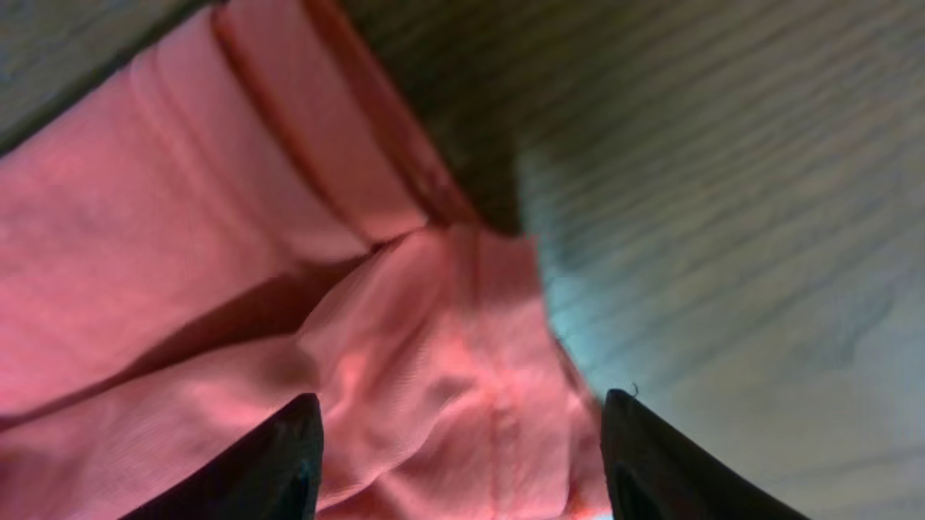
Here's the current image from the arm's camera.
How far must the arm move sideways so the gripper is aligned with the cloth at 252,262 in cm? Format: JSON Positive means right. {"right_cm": -4.1}
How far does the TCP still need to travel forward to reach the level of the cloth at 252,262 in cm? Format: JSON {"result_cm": 1.2}
